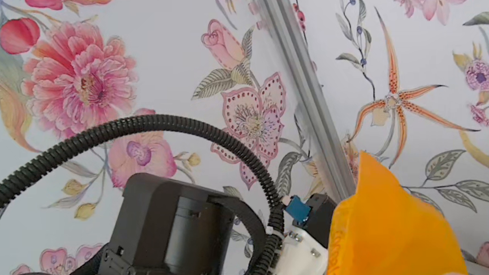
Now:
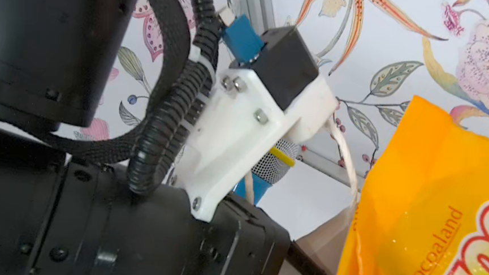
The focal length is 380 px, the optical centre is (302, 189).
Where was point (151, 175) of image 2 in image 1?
out of view
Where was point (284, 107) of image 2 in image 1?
[326, 246]
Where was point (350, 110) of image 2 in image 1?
[413, 194]
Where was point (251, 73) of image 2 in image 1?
[304, 232]
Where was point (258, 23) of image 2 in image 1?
[325, 140]
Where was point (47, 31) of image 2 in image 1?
[201, 253]
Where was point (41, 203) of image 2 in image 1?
out of view
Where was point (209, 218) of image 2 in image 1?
out of view
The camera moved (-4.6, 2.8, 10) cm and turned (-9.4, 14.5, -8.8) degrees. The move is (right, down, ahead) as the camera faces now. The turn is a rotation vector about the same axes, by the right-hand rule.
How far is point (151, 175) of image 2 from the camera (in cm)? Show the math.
In image 1: out of view, so can't triangulate
Depth ≈ 14.3 cm
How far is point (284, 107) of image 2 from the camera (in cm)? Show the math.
In image 1: (326, 246)
Lens distortion: small, but non-square pixels can throw off triangulation
Depth ≈ 18.2 cm
